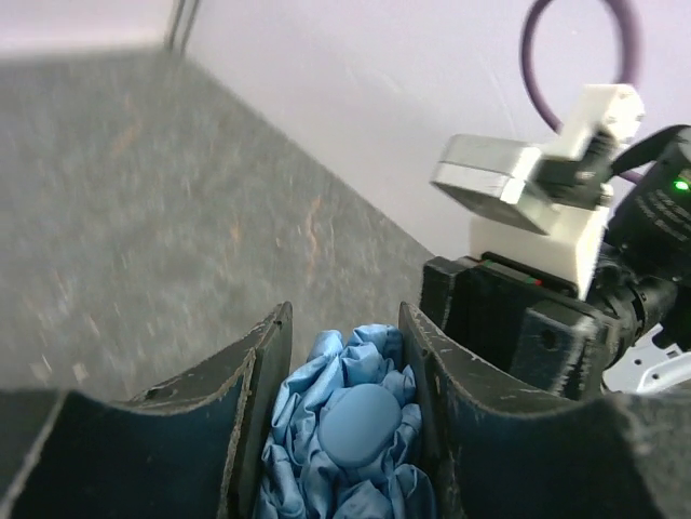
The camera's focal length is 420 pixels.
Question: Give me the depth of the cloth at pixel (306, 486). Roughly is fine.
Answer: 0.08 m

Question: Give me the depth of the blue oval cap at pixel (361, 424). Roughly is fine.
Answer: 0.09 m

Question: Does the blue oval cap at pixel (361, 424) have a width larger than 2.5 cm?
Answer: No

